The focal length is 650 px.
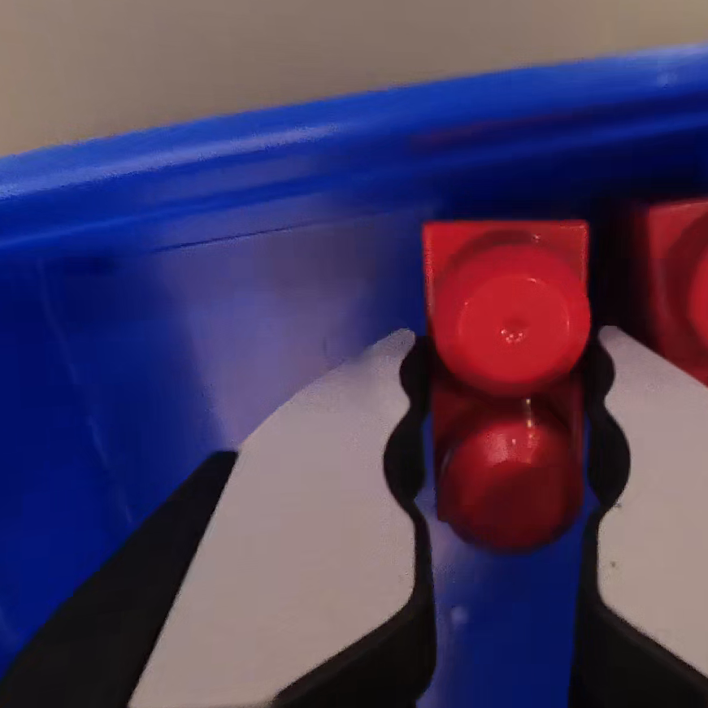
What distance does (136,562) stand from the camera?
8.4cm

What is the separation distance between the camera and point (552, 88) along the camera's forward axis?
74 millimetres

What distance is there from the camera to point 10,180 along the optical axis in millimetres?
88

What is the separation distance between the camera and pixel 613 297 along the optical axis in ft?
0.492

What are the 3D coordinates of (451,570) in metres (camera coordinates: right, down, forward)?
(0.033, 0.069, 0.205)

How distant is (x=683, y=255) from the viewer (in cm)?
10.9

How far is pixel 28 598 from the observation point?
0.179m

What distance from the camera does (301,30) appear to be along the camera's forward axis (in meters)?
0.176

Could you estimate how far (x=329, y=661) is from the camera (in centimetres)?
6.7

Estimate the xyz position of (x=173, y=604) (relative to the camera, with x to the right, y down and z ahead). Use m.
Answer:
(-0.018, 0.027, 0.077)

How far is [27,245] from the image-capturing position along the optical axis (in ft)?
0.453

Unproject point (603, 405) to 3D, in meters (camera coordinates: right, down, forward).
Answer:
(0.040, 0.008, 0.096)
